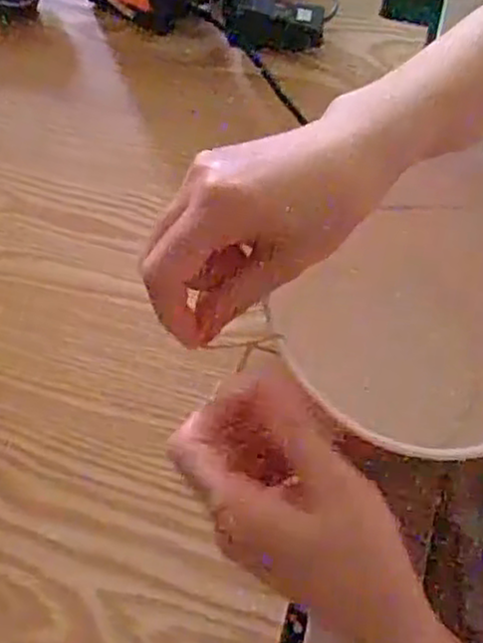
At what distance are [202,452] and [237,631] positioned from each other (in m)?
0.162

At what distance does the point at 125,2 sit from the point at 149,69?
56 millimetres

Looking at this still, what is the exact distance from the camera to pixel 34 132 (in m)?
0.567

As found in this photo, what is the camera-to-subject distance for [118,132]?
1.843ft

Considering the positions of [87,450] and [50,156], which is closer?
[87,450]

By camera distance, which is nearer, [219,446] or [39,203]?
[219,446]

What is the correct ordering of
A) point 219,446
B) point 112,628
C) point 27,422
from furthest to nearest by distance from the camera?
point 27,422 → point 112,628 → point 219,446

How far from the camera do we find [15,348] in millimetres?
504

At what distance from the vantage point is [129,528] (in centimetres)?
45.5

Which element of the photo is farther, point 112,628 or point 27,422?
point 27,422

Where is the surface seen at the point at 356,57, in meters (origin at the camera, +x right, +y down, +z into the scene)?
(0.091, -0.211, 0.572)

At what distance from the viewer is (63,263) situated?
1.714 feet

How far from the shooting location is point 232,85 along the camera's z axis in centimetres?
57.0

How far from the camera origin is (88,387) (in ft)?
1.607

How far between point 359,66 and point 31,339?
321 millimetres

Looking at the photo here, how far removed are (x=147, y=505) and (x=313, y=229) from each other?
0.718ft

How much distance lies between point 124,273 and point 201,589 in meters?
0.204

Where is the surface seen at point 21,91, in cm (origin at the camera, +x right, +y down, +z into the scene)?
(-17.2, -18.2, 58.1)

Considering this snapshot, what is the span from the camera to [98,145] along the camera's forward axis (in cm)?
55.8

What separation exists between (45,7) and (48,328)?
28.1cm

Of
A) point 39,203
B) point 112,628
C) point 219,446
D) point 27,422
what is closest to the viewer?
point 219,446

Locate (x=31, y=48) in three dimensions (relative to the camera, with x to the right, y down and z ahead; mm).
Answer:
(-168, -220, 591)

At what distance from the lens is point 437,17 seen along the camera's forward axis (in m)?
0.587
